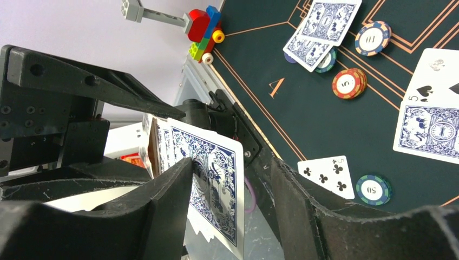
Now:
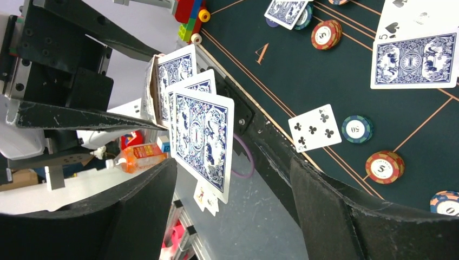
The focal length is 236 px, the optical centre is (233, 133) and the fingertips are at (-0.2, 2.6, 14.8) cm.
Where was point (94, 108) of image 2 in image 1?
[89, 161]
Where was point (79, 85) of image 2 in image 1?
[71, 140]
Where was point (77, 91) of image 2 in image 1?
[69, 146]
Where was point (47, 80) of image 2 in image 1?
[35, 140]
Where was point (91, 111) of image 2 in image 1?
[85, 175]
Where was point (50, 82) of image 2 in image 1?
[39, 141]
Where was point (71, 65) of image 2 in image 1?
[60, 125]
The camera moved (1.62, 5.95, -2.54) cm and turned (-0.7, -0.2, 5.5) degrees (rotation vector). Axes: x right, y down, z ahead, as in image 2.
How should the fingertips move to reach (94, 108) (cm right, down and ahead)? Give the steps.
Same point in image 1: (89, 161)
Lens distortion: small
With the camera's turn undone = (89, 161) rotated by (0.7, 0.2, -5.5) degrees = (94, 172)
Disparity in y = 172 - 108 = 64 px
Pixels from centre = 172 - 133 = 39 px
Depth = (focal length * move down - pixels from centre * move ahead) / disparity = (236 * 5.95 - 39 * (-2.54)) / 64 = (1404.2 - (-99.06)) / 64 = 1503.26 / 64 = 23.5 cm
Right of the camera: about -14.1 cm
Down from the camera: about -2.5 cm
Offset = (right, down, depth) - fingertips = (-14.1, -2.5, 23.5) - (-0.2, 2.6, 14.8) = (-13.9, -5.1, 8.7) cm
Between the fingers? no
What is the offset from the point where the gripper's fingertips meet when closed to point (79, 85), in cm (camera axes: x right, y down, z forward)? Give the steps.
Same point in image 1: (71, 140)
Lens distortion: small
With the camera's turn undone = (71, 140) rotated by (0.7, 0.2, -5.5) degrees = (74, 153)
Disparity in y = 153 - 85 = 68 px
Pixels from centre = 153 - 133 = 20 px
Depth = (focal length * move down - pixels from centre * move ahead) / disparity = (236 * 5.95 - 20 * (-2.54)) / 68 = (1404.2 - (-50.8)) / 68 = 1455 / 68 = 21.4 cm
Right of the camera: about -14.2 cm
Down from the camera: about -4.3 cm
Offset = (right, down, depth) - fingertips = (-14.2, -4.3, 21.4) - (-0.2, 2.6, 14.8) = (-14.0, -6.9, 6.6) cm
Between the fingers? no
